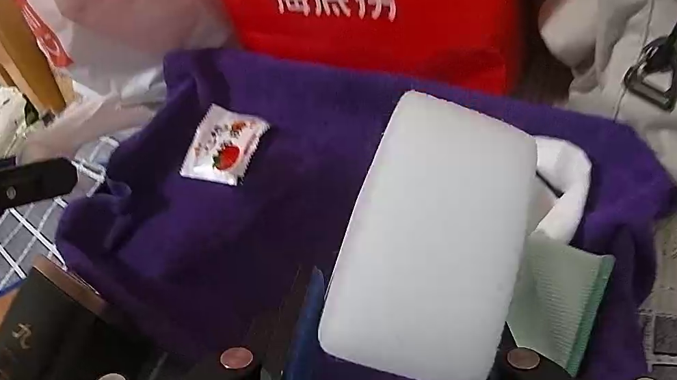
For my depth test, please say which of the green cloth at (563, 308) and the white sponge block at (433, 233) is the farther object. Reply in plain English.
Comparing the green cloth at (563, 308) with the white sponge block at (433, 233), the object at greater depth is the green cloth.
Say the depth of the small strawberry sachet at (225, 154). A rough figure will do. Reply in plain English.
The distance between the lens and the small strawberry sachet at (225, 154) is 11 inches.
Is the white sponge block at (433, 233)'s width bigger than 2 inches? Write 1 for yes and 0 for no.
0
